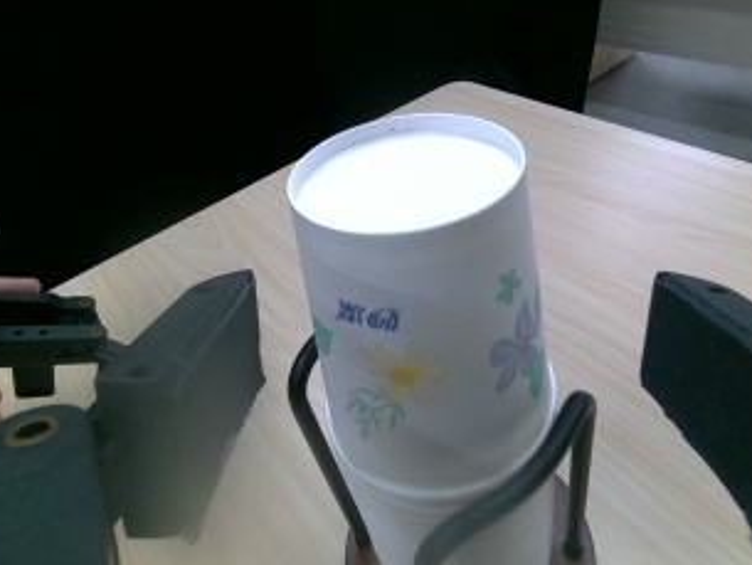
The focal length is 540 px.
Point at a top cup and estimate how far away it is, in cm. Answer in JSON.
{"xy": [410, 188], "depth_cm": 11.9}
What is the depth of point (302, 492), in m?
0.28
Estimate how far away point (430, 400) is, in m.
0.13
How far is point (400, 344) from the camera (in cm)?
12.0
